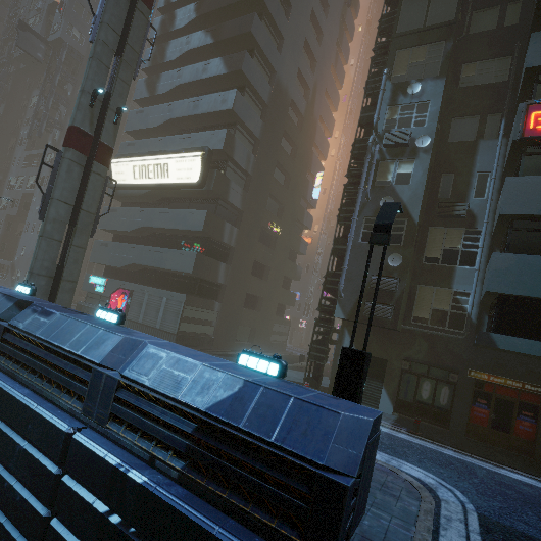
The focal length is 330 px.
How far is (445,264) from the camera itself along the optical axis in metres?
15.9

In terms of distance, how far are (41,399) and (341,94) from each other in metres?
56.6

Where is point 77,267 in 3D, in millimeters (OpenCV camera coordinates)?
(-9783, -68, 16437)

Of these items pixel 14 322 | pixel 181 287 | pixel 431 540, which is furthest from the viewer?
pixel 181 287

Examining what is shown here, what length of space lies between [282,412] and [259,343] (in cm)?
2569

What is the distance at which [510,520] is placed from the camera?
285 inches

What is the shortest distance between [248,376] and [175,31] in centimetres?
3319

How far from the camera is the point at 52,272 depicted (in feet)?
50.7

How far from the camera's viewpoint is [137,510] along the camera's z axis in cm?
576

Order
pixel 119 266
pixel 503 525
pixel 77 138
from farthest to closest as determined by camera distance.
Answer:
pixel 119 266 → pixel 77 138 → pixel 503 525

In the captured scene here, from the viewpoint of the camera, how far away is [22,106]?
161 ft

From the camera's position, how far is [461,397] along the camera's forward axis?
14210mm

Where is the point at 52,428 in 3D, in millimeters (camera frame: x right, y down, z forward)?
(-5176, 3765, 7449)

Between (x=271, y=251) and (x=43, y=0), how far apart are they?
4760cm

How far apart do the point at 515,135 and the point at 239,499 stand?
15574mm

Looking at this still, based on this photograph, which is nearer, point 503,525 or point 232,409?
point 232,409

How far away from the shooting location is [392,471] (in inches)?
337

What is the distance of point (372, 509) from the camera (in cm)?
631

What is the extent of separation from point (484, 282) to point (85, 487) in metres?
15.9

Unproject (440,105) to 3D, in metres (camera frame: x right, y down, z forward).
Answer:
(8.13, -7.81, 16.32)

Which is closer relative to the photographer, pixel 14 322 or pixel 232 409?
pixel 232 409

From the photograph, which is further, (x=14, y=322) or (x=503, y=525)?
(x=14, y=322)

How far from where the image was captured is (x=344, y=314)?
52.7 ft
